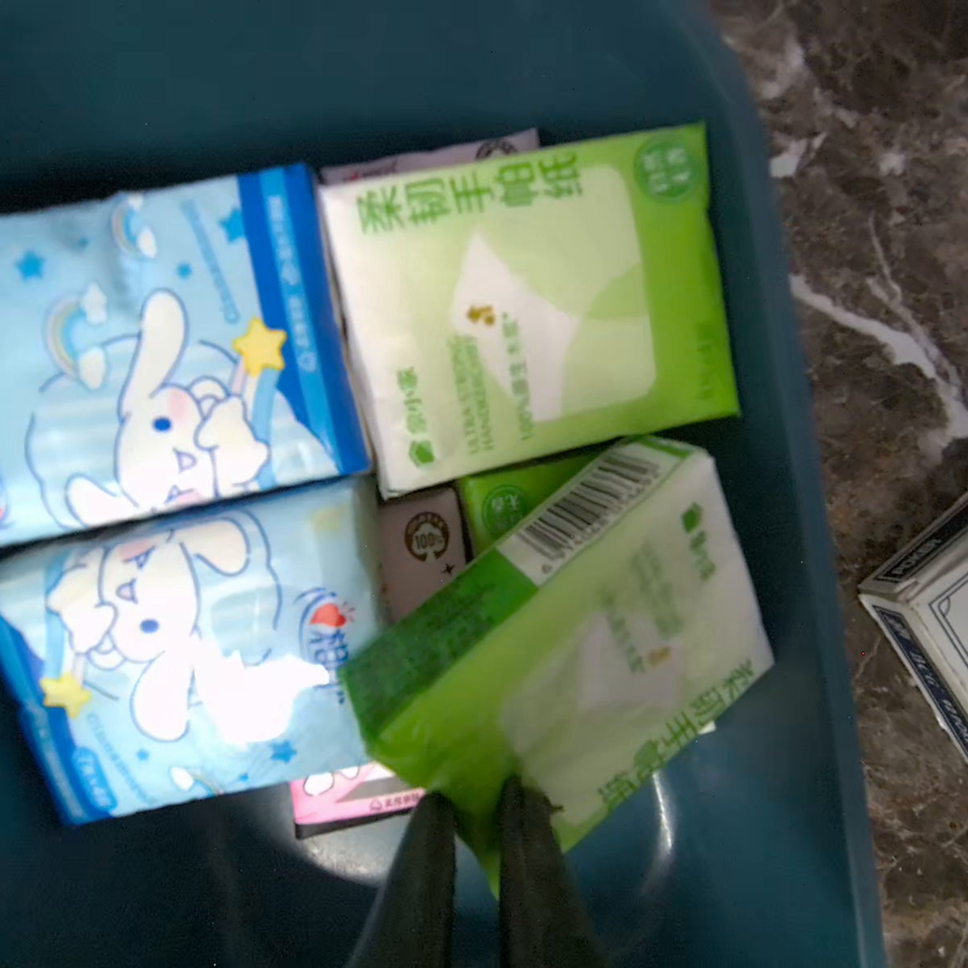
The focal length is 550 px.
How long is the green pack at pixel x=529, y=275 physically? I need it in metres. Roughly 0.07m
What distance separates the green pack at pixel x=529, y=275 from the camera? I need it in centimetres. Roughly 10cm
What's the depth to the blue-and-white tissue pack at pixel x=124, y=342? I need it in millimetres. Roughly 95mm
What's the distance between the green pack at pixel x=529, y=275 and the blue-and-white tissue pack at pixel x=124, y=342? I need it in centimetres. Roughly 7cm
